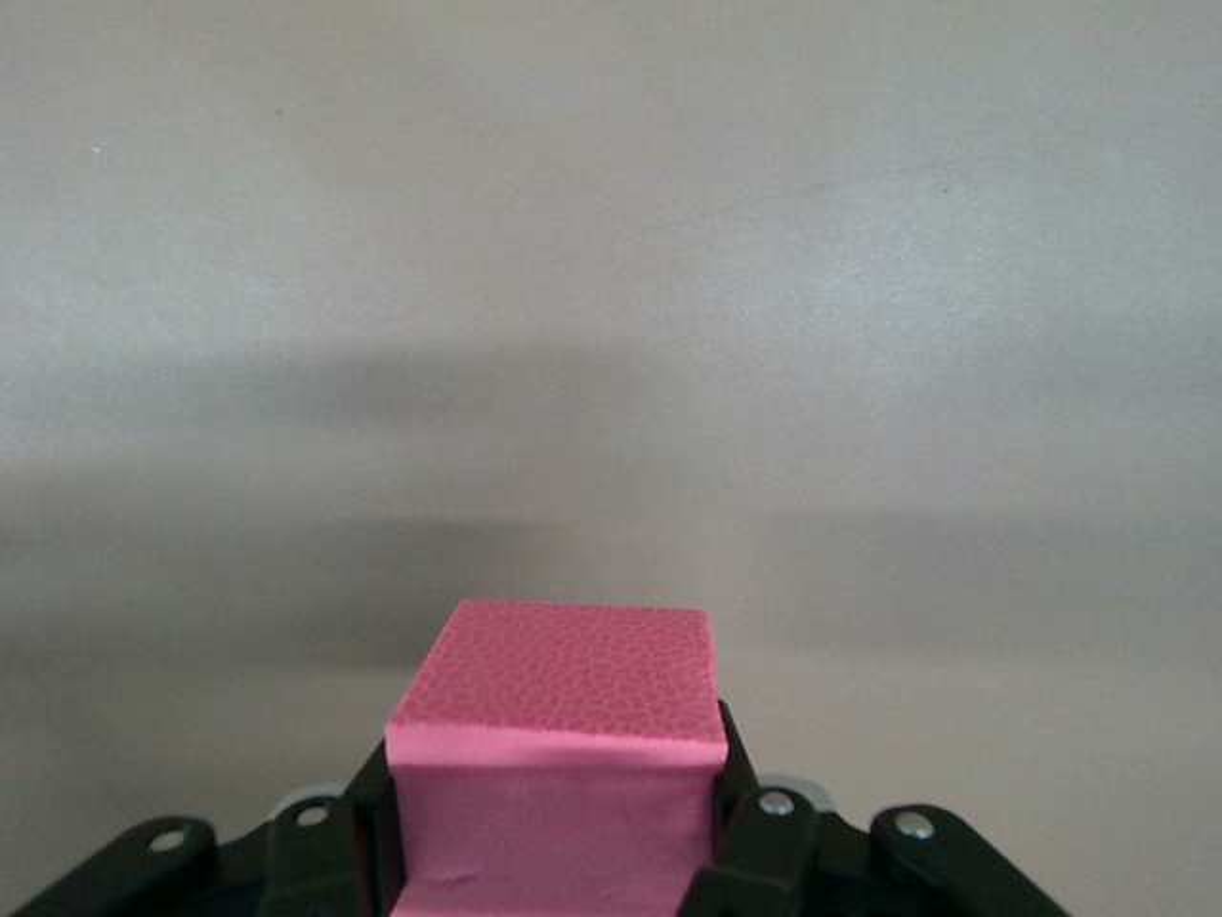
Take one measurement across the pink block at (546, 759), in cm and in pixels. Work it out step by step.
True size: about 5.7 cm
Endpoints: (388, 759), (724, 759)
Apparent size = 724 - 388 = 336 px
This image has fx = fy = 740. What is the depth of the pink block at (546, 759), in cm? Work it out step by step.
Distance from the camera = focal length * true size / apparent size = 740 * 5.7 / 336 = 12.6 cm
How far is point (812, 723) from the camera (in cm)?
33.6
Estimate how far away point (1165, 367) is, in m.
0.303
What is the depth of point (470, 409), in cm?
31.6
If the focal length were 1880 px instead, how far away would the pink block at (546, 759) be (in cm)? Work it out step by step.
Distance from the camera = focal length * true size / apparent size = 1880 * 5.7 / 336 = 31.9 cm
